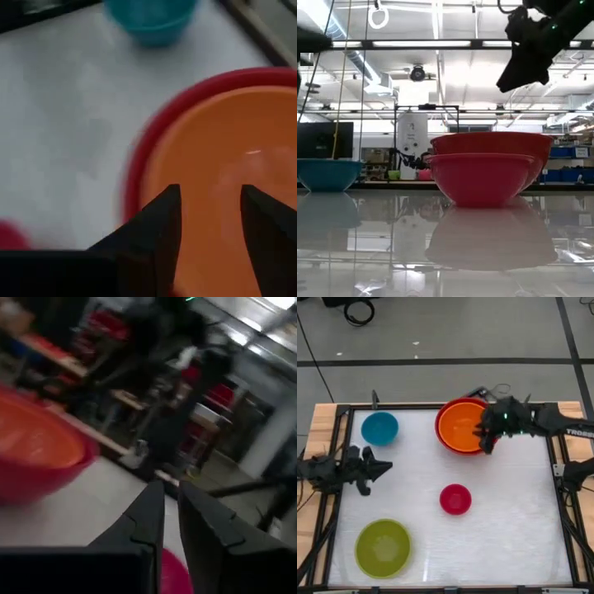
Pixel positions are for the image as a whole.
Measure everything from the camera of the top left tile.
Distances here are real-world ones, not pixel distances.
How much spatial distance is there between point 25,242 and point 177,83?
0.944 feet

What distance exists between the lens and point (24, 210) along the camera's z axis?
13.92 inches

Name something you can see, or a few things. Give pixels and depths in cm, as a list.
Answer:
- large red bowl (134,178): 24.4 cm

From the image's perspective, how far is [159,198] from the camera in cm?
8.9

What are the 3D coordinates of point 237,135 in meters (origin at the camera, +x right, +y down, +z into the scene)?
(0.095, -0.014, 0.276)

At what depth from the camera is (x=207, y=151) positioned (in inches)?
10.70

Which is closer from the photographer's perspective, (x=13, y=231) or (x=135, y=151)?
(x=135, y=151)

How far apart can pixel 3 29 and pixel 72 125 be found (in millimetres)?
284

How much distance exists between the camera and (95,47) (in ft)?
1.57

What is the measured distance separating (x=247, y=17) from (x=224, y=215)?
347 millimetres

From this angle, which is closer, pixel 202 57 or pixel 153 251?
pixel 153 251

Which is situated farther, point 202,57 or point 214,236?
point 202,57

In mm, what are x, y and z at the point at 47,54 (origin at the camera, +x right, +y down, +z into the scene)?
(-174, -163, 490)

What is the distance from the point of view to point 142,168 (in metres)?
0.25

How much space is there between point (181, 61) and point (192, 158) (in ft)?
0.73

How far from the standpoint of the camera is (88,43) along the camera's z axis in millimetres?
488

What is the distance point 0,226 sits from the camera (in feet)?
1.02

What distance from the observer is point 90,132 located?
0.39 m
